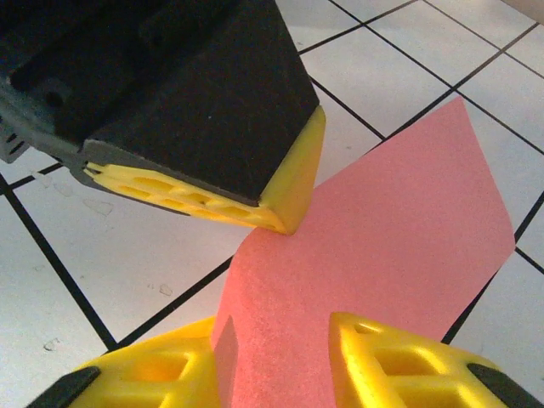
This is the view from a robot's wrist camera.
Pixel (395, 136) lies at roughly 23.4 cm from the camera.
The camera sees pixel (266, 177) at a depth of 8.0 cm.
Between pixel (335, 331) and pixel (354, 307), the one that lies farther from the camera is pixel (354, 307).
